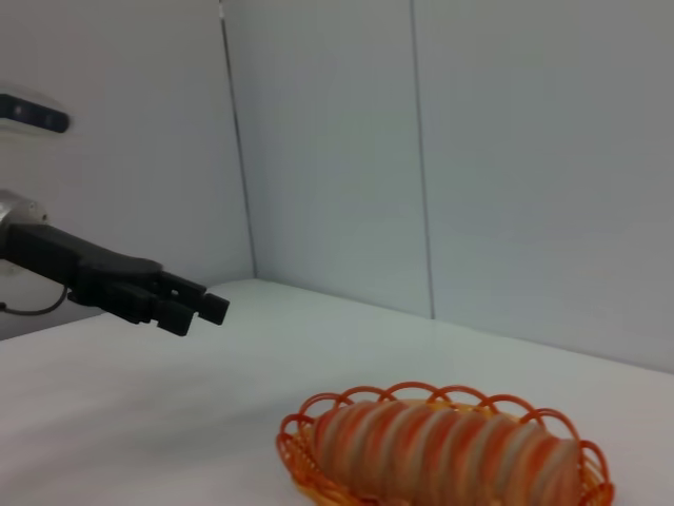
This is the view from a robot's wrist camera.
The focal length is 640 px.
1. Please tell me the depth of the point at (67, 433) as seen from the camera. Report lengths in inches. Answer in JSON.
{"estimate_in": 20.3}
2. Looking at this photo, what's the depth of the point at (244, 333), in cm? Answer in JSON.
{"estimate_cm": 73.6}
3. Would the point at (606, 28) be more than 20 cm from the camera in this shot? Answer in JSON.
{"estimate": true}
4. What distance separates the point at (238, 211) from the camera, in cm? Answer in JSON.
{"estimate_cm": 101.7}
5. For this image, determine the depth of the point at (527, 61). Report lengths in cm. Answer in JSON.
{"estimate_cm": 55.0}
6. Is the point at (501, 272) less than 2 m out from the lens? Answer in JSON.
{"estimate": true}
